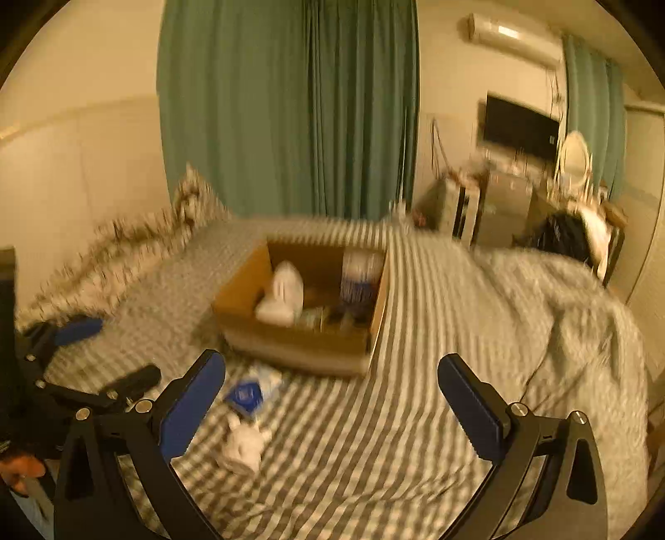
What's the distance to the open cardboard box at (290, 340) from the camera position?

30.7 cm

What's the range from the camera to the checked duvet at (436, 332)?

39.0 cm

Where along the depth axis is the TV at (520, 124), counting from the camera?

138.1 cm

distance the blue label at (359, 278) and the blue-and-white tissue pack at (249, 392)

22.5 cm

how far away is the white sock at (280, 296) from the camera in this shot

37.6 cm

What's the depth to the blue-and-white tissue pack at (249, 392)?

30.1 cm

From this vantage point, how far off is the blue label at (359, 278)?

37.7 cm

